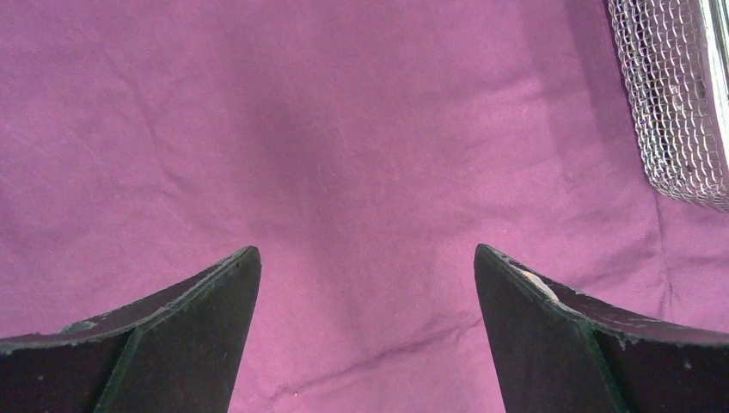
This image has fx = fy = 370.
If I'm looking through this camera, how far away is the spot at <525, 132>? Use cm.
Somewhere near 25.1cm.
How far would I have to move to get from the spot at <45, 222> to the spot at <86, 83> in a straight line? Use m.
approx 0.089m
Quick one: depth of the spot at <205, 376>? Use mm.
The spot at <205, 376> sits about 99mm away.
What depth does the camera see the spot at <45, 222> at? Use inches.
Its depth is about 8.8in.
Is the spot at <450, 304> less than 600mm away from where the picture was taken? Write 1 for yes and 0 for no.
1
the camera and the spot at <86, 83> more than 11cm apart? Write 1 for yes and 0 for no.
1
